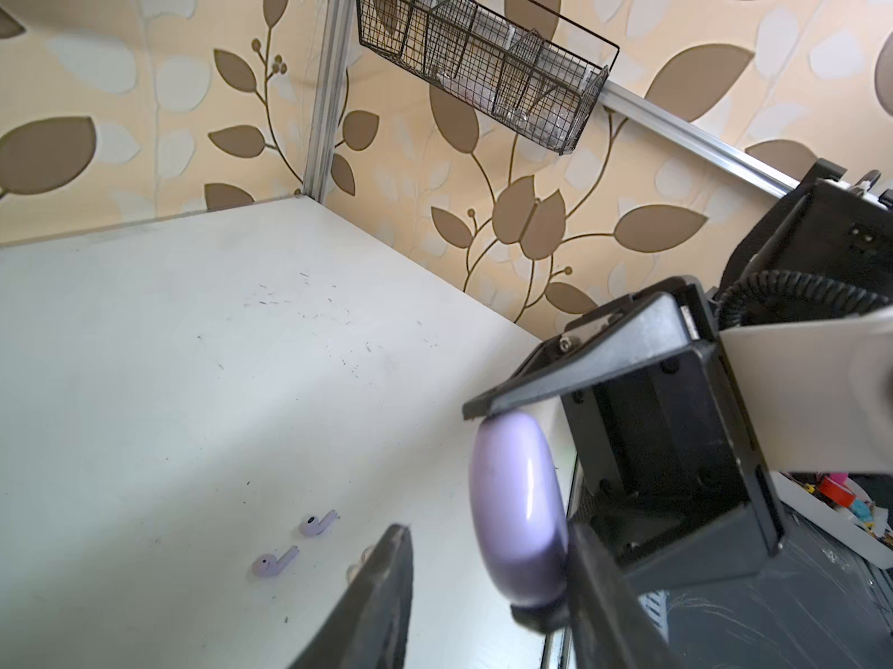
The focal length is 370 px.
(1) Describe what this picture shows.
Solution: A robot gripper holds a shiny, rounded lilac object beside a white table, with leaf-patterned wallpaper behind it.
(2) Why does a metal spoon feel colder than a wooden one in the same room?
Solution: Metal conducts heat away from your hand faster than wood does.
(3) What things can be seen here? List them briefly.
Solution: Robot grippers, purple case, earbuds, white table, wire basket, leaf-patterned wallpaper
(4) Width across the object at <518, 509>, please. (in centimeters)
Solution: 2.4 centimeters
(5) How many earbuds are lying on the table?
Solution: Two earbuds
